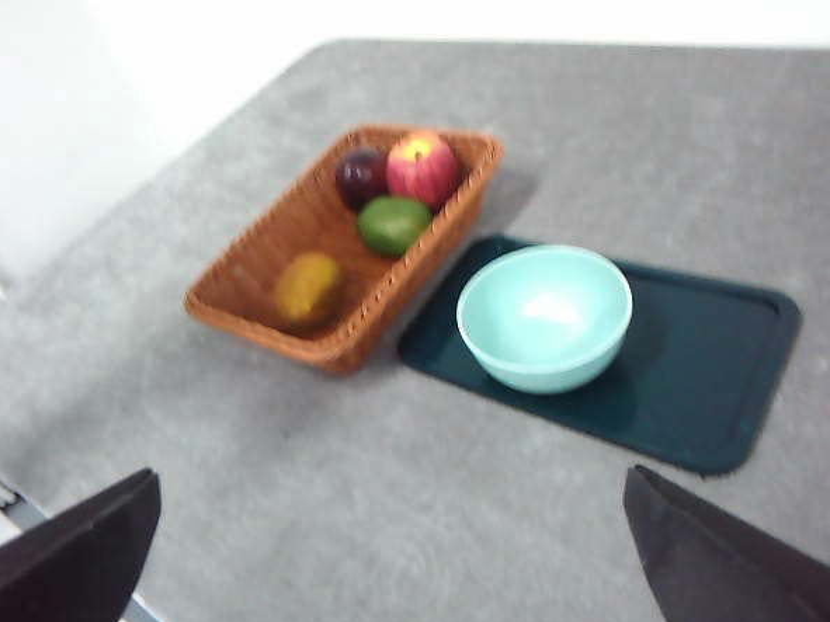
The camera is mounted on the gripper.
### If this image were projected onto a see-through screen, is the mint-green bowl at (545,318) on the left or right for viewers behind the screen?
left

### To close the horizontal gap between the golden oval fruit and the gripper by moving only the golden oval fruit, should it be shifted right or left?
right

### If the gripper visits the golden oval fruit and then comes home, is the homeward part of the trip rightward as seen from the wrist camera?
yes

